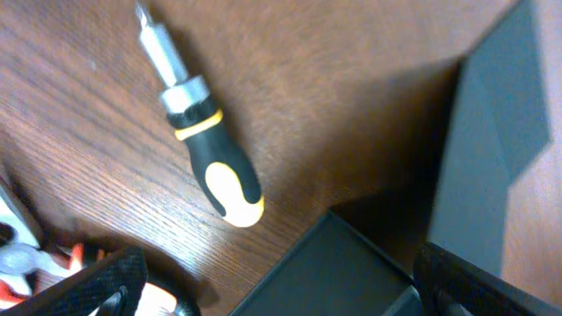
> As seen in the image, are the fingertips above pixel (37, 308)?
yep
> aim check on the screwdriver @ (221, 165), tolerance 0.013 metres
nope
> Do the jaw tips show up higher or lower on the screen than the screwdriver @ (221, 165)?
lower
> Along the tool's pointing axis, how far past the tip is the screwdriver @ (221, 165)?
0.052 metres
